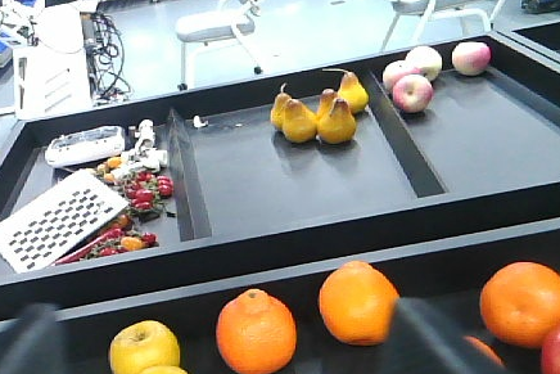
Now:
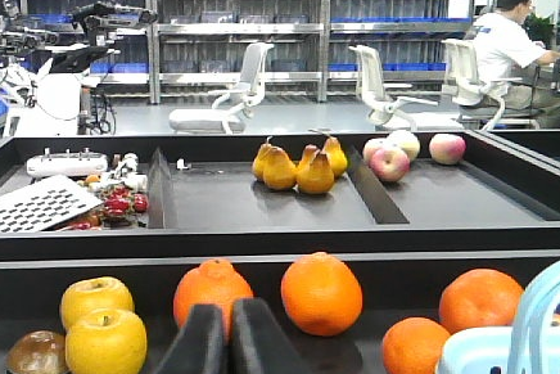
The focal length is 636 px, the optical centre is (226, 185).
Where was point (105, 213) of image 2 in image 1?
[133, 210]
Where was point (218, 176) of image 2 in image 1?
[238, 131]
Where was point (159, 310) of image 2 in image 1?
[202, 332]
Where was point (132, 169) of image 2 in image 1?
[150, 140]
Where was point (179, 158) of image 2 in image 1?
[194, 115]
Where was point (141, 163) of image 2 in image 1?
[158, 127]
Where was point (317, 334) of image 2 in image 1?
[361, 345]
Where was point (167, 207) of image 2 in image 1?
[192, 194]
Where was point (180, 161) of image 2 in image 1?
[196, 118]
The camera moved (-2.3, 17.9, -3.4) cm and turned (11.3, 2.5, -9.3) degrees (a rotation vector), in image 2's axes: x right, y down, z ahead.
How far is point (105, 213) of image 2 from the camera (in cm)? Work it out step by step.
Match in image 1: (133, 210)
Lens distortion: small
With the camera's turn undone = (133, 210) rotated by (-11.3, -2.5, 9.3) degrees = (88, 320)
Parallax in y = 320 - 213 = 107 px
Pixels from centre = 320 - 185 = 135 px
Depth = (focal length * move down - pixels from centre * move ahead) / parallax = (636 * 17.9 - 135 * (-3.4)) / 107 = (11384.4 - (-459)) / 107 = 11843.4 / 107 = 110.7 cm
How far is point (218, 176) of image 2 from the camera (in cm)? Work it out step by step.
Match in image 1: (238, 131)
Lens distortion: small
With the camera's turn undone = (238, 131) rotated by (-11.3, -2.5, 9.3) degrees = (209, 257)
Parallax in y = 257 - 176 = 81 px
Pixels from centre = 257 - 185 = 72 px
Depth = (focal length * move down - pixels from centre * move ahead) / parallax = (636 * 17.9 - 72 * (-3.4)) / 81 = (11384.4 - (-244.8)) / 81 = 11629.2 / 81 = 143.6 cm
